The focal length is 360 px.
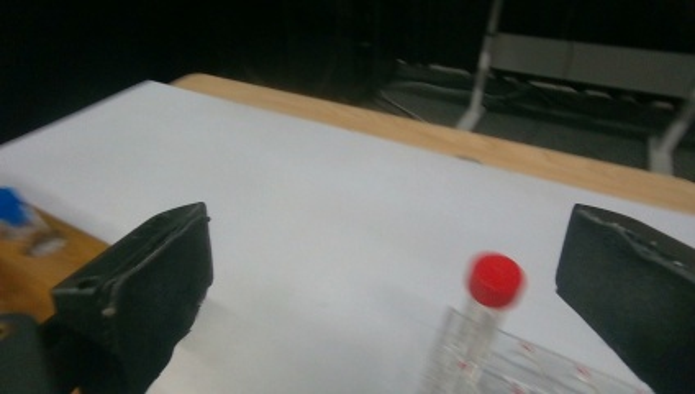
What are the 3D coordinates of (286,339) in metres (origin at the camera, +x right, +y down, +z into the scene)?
(-0.044, 0.102, 0.255)

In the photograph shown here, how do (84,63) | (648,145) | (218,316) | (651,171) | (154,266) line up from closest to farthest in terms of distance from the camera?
(154,266), (218,316), (84,63), (651,171), (648,145)

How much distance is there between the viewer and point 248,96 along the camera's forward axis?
0.606m

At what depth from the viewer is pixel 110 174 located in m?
0.416

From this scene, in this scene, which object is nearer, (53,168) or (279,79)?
(53,168)

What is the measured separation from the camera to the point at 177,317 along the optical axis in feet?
0.239

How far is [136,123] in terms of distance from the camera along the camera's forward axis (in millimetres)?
509

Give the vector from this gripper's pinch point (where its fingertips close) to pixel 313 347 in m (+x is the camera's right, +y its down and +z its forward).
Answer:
(-0.032, 0.099, 0.137)

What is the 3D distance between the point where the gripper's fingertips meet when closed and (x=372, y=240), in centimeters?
21.6

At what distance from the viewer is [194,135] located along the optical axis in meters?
0.477

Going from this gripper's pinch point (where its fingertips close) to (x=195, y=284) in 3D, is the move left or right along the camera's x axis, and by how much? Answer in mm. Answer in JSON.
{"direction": "left", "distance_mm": 43}

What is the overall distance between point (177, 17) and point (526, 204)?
142.4 centimetres

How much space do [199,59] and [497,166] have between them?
1.400 meters

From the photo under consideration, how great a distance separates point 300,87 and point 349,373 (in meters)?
1.562

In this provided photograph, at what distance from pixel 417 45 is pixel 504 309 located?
2.197m

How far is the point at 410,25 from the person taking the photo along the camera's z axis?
2.031 m

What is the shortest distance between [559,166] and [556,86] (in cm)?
178.9

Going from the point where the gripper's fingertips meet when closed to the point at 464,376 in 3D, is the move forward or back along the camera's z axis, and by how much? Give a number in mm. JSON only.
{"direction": "forward", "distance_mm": 53}

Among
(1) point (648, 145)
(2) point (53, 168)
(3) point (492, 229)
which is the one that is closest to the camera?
(3) point (492, 229)

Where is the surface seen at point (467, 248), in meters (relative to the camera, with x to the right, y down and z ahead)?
(0.107, 0.046, 0.314)

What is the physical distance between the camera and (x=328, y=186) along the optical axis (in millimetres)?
388

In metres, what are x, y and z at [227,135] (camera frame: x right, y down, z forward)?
(-0.160, -0.081, 0.474)

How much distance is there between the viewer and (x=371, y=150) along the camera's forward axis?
437 mm

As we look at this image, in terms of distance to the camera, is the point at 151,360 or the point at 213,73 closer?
the point at 151,360

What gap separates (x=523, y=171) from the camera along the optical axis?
422mm

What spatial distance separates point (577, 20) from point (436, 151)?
156.2cm

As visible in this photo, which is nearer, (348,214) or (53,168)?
(348,214)
